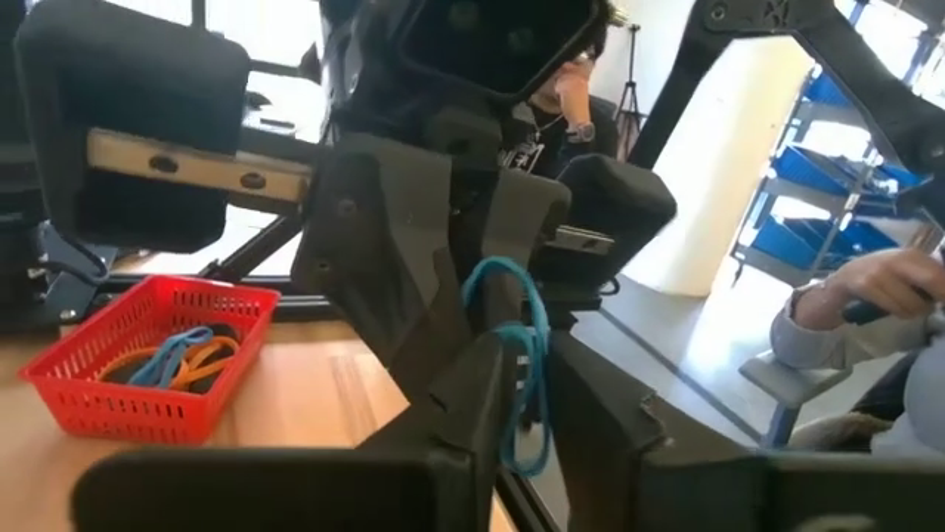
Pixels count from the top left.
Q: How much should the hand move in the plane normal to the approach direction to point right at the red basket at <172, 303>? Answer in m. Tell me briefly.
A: Shift 0.284 m left and 0.117 m down.
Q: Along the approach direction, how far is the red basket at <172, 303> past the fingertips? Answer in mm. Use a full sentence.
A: The approach-axis offset between the TCP and the red basket at <172, 303> is 291 mm.
